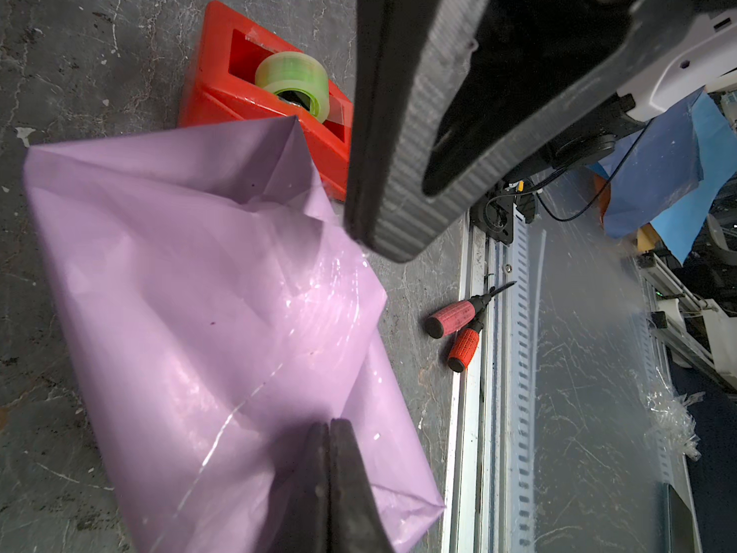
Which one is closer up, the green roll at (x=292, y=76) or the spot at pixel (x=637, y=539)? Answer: green roll at (x=292, y=76)
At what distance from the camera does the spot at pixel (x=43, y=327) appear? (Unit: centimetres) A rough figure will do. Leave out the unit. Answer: 15
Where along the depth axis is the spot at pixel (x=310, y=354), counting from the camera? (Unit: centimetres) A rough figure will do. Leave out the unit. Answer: 9
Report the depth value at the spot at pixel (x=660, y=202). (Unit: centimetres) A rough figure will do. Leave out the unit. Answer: 68
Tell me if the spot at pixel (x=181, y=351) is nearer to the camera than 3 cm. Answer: no
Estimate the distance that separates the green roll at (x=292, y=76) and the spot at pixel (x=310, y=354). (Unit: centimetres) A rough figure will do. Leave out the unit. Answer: 16
